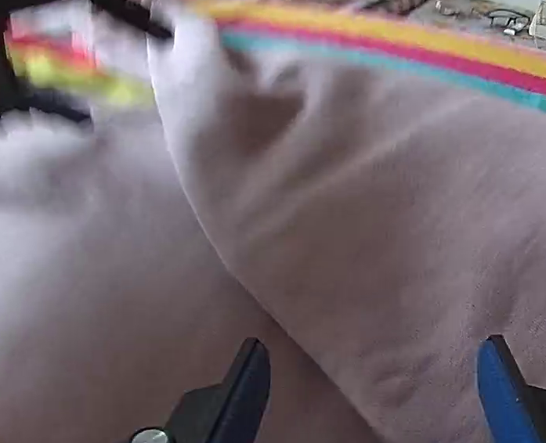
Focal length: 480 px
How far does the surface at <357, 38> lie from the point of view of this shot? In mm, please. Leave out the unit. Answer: 448
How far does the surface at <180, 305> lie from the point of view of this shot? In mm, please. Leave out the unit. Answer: 215
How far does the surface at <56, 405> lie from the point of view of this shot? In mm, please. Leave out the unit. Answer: 180
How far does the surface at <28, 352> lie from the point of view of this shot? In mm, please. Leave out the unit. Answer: 204
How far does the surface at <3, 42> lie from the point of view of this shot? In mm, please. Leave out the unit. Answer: 229
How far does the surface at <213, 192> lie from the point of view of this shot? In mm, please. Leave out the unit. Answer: 247
